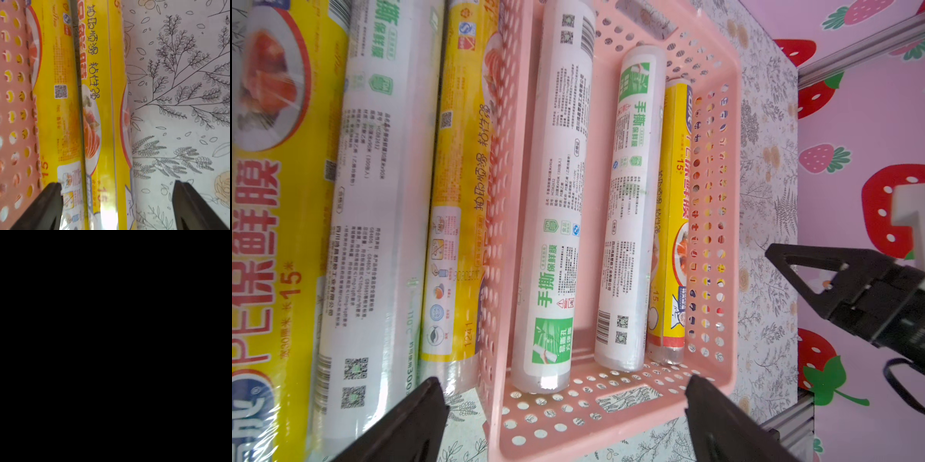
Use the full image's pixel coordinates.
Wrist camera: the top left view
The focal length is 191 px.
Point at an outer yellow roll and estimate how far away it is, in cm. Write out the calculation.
Pixel: (102, 68)
Endpoints: (82, 91), (127, 88)
Span in pixels = sqrt((127 - 82)^2 + (91 - 88)^2) = 45 px
Physical span ≈ 3.7 cm
Depth = focal length * physical span / span in pixels = 191 * 3.7 / 45 = 15.7 cm
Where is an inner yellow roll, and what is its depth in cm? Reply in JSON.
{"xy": [50, 52], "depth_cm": 16.1}
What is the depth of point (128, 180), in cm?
15.4
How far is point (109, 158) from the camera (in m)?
0.151
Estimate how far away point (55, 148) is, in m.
0.159
